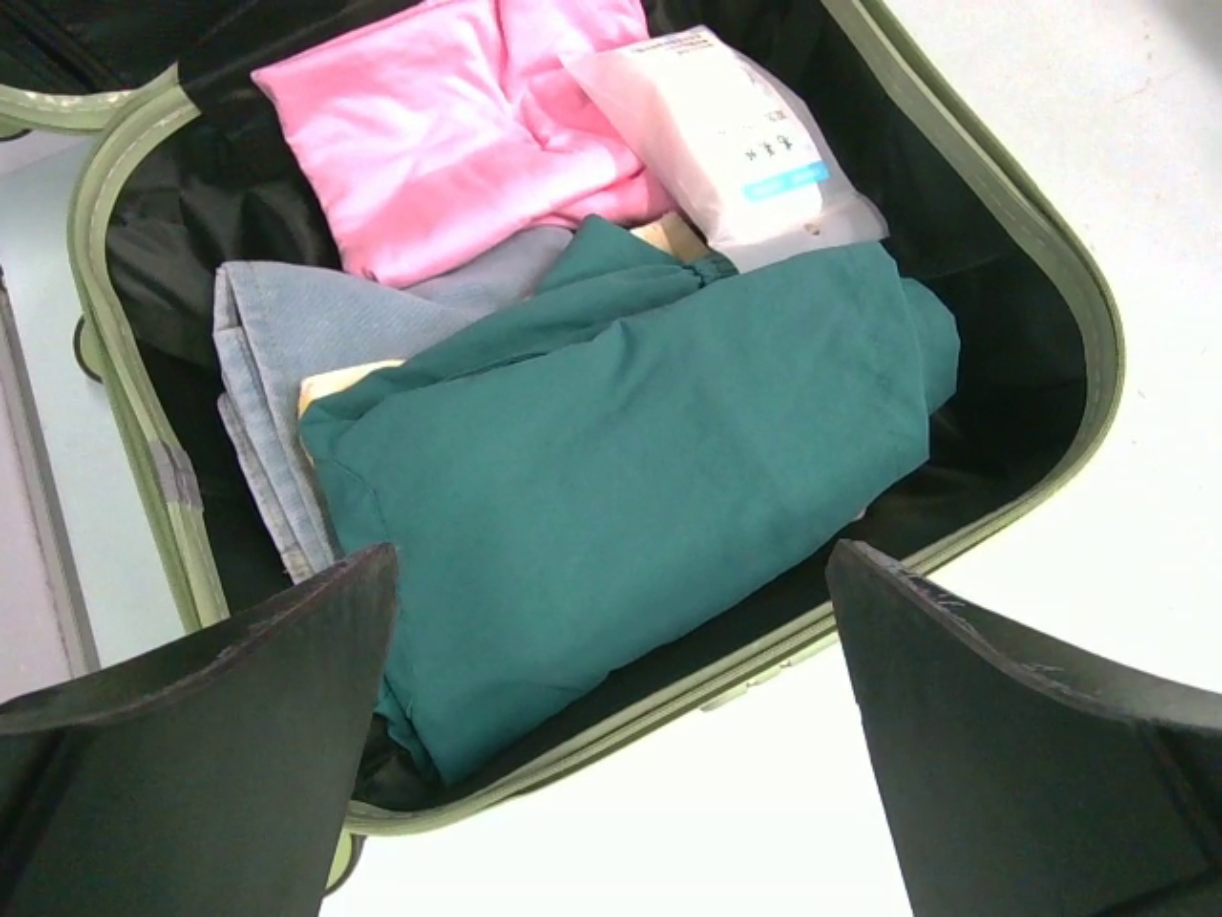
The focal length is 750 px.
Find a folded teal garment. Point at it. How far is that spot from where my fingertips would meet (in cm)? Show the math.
Where the fingertips would meet: pixel (627, 565), depth ≈ 14.9 cm
Folded teal garment: pixel (631, 438), depth ≈ 32.8 cm
Forward = object depth - fingertip depth = 32.8 - 14.9 = 17.9 cm
Right of the fingertips ≈ -0.1 cm
Down from the fingertips ≈ -3.4 cm
Straight-line distance = √(forward² + right² + down²) = √(17.9² + (-0.1)² + (-3.4)²) = 18.2 cm
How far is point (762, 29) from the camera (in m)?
0.428
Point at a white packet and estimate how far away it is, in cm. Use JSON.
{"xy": [724, 132], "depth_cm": 37.9}
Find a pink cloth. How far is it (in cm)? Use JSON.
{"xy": [459, 132], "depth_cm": 43.8}
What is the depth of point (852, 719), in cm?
39.2
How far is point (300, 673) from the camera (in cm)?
10.5
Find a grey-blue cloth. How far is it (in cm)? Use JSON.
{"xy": [268, 363], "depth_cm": 34.9}
